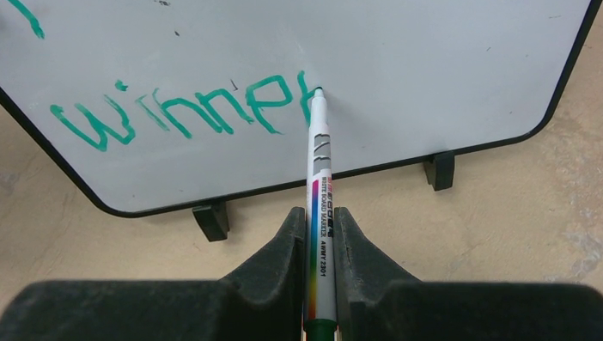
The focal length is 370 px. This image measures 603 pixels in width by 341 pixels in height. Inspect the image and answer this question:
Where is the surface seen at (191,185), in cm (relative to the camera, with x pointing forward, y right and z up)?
(23.4, -6.7, -0.9)

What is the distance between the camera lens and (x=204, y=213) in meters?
0.239

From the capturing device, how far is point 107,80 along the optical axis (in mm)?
178

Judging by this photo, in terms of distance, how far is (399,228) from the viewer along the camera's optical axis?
26.6 cm

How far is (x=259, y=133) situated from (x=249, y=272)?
0.137 meters

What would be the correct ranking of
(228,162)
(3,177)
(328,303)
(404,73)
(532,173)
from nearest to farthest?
(328,303) < (404,73) < (228,162) < (532,173) < (3,177)

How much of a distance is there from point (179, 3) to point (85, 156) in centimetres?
10.4

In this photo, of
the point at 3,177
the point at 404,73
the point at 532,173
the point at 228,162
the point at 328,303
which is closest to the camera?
the point at 328,303

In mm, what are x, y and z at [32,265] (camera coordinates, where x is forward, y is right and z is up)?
(279, -195, -69)

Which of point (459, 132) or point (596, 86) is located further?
point (596, 86)

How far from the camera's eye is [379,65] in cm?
18.9

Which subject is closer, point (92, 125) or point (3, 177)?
point (92, 125)

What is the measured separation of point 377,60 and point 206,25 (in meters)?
0.083

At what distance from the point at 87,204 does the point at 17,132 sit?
0.079m

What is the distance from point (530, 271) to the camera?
255mm

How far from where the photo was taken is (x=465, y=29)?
179 millimetres

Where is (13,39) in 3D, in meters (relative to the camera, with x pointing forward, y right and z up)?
(0.161, -0.119, 0.054)

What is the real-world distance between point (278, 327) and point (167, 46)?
15.1 centimetres

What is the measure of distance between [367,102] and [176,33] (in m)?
0.101

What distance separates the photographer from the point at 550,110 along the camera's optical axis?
22.3cm

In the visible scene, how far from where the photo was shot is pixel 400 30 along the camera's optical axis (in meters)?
0.176

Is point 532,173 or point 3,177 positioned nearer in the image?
point 532,173

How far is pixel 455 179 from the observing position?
26.8cm
